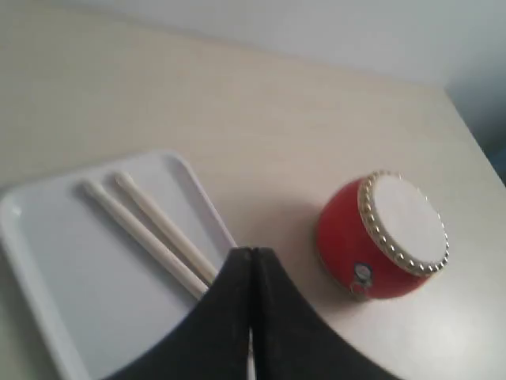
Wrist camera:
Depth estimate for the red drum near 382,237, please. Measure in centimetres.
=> 38.6 centimetres.
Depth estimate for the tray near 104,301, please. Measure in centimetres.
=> 33.1 centimetres.
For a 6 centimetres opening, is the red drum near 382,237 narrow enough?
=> No.
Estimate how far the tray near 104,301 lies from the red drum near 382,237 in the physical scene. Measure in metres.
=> 0.263 metres.
